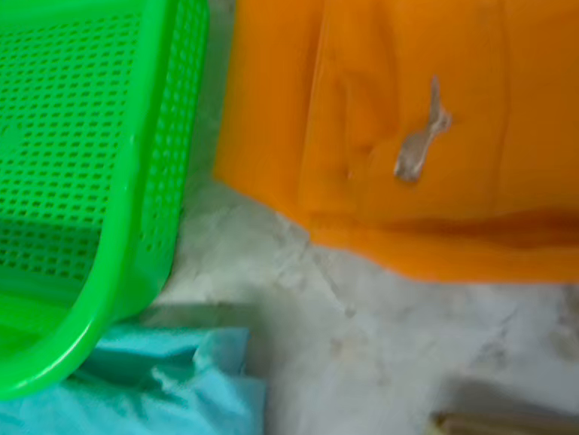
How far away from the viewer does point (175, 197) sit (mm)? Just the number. 266
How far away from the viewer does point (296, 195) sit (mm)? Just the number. 229
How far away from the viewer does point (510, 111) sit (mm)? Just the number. 199
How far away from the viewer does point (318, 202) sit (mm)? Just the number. 218
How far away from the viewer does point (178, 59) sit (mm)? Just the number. 243
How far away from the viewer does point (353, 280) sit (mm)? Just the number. 250
